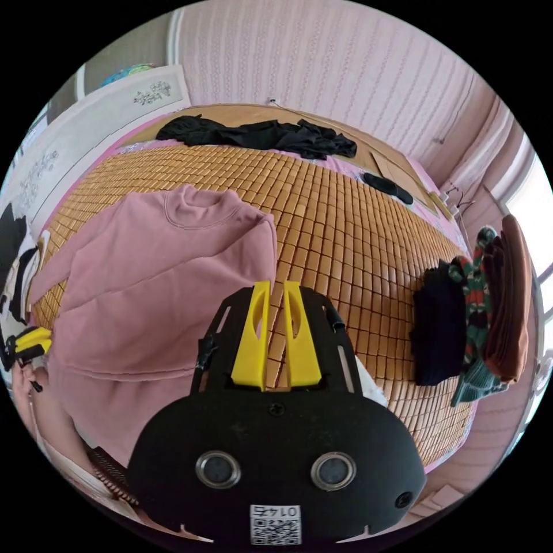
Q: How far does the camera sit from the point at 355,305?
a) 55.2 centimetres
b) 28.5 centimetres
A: b
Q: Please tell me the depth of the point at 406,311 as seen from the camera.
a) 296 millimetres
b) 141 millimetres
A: a
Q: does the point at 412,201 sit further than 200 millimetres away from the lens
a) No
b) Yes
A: b
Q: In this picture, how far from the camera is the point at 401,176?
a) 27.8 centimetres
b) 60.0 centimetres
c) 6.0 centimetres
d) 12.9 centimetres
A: b
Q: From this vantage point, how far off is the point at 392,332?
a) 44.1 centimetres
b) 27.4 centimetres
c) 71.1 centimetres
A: b
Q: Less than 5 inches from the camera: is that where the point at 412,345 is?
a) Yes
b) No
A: b
